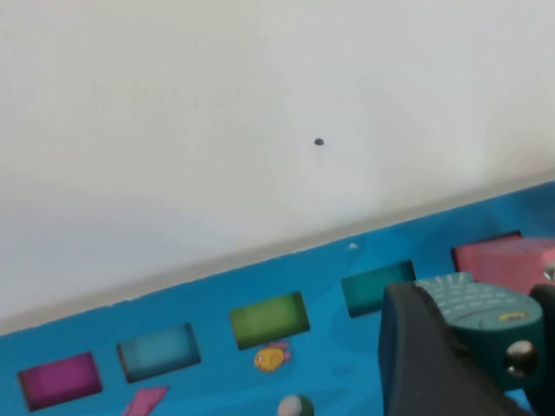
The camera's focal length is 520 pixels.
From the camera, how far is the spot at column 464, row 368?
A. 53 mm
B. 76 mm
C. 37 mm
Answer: B
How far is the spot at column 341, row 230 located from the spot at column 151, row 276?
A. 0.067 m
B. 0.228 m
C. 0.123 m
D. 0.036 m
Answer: A
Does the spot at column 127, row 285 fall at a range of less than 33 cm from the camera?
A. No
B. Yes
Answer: B
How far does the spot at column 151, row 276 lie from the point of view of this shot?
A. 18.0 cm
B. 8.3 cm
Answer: A
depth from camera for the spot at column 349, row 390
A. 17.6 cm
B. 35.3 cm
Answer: A
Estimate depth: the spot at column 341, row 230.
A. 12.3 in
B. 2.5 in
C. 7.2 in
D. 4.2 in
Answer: C
